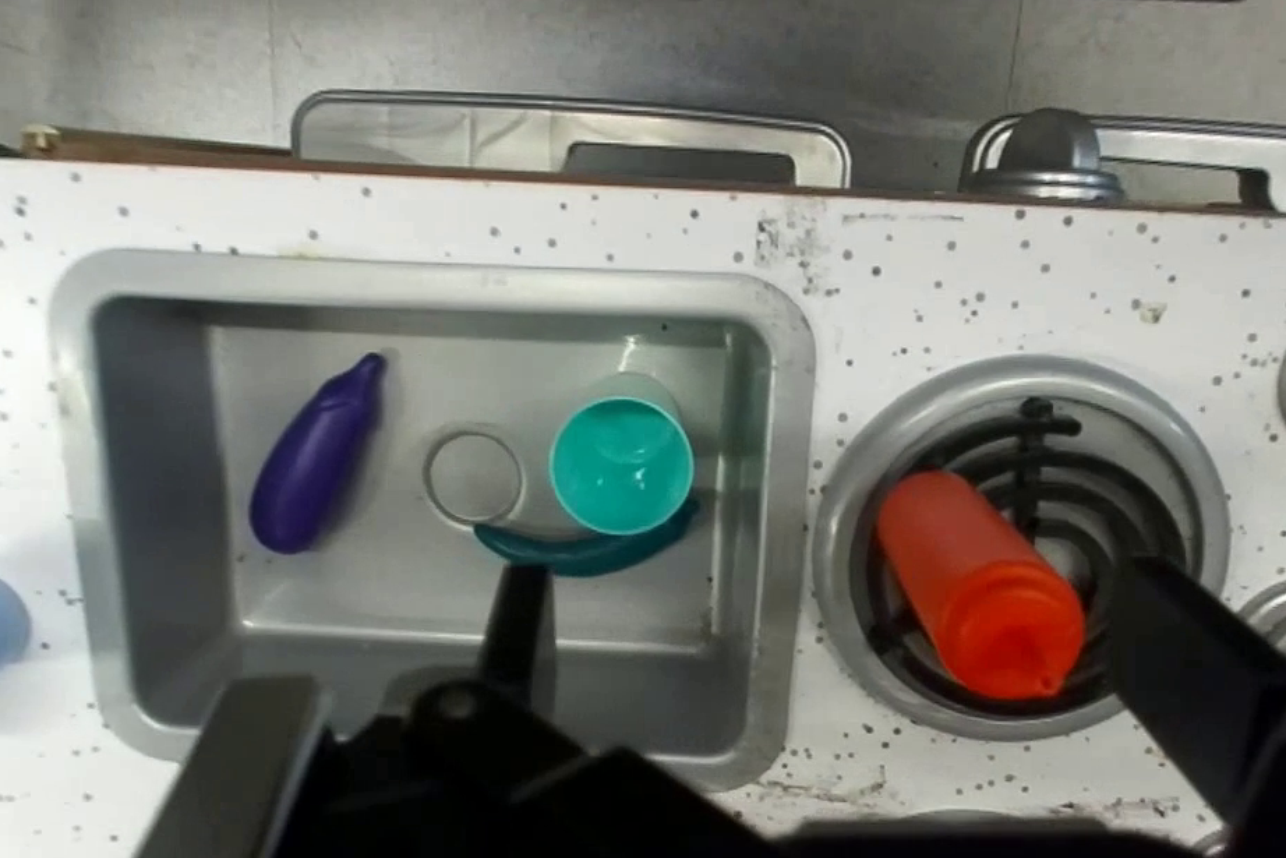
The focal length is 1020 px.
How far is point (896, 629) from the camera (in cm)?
34.6
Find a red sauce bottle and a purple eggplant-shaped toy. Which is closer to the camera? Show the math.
Red sauce bottle: pixel (974, 575), depth ~ 25.5 cm
Purple eggplant-shaped toy: pixel (320, 452), depth ~ 40.4 cm
Compare the depths: 25.5 < 40.4
Closer: red sauce bottle
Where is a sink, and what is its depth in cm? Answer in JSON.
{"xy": [788, 533], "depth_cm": 34.7}
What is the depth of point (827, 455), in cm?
34.1
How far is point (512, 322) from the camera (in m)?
0.407
